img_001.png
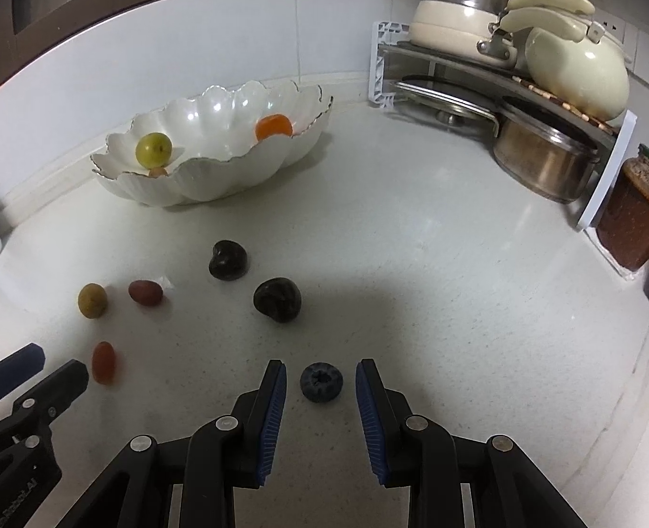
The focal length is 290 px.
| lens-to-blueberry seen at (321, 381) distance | 14.2 cm |
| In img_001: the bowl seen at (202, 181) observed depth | 21.3 cm |
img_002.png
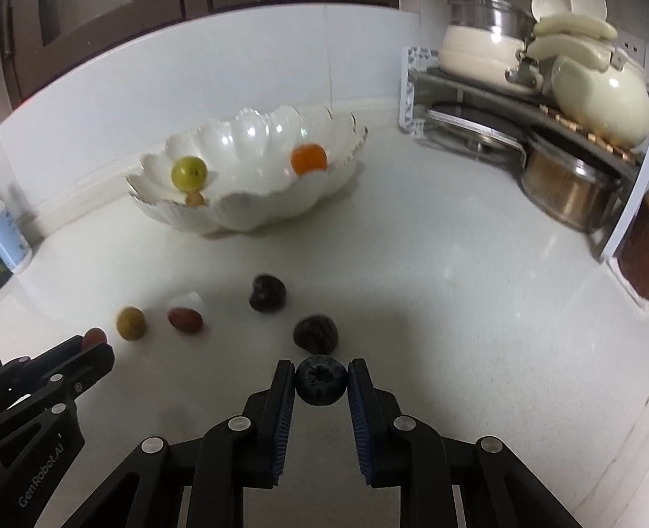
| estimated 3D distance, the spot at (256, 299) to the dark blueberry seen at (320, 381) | 11.1 cm |
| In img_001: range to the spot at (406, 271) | 21.0 cm |
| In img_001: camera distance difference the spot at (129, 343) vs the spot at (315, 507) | 6.1 cm |
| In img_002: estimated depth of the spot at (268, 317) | 21.4 cm |
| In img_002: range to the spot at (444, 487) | 4.7 cm |
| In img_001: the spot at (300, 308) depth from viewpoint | 17.5 cm |
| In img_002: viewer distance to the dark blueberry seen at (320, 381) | 10.9 cm |
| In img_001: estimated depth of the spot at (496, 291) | 19.7 cm |
